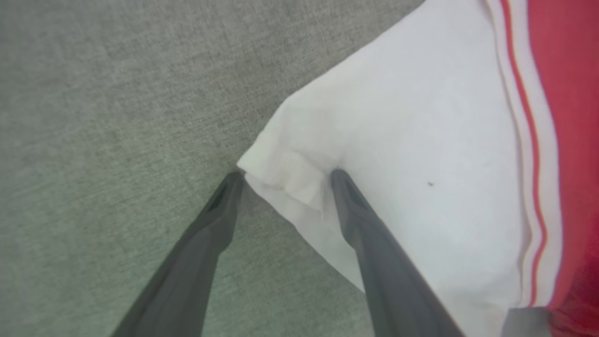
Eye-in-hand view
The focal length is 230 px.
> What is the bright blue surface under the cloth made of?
It's grey, not blue, and looks like fabric.
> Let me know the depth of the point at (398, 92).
around 94 mm
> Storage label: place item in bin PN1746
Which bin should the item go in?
PN1746
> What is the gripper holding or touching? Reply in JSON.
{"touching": "white fabric"}
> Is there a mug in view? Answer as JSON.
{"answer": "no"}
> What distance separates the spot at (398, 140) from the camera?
around 97 mm
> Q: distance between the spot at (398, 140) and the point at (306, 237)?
around 57 mm
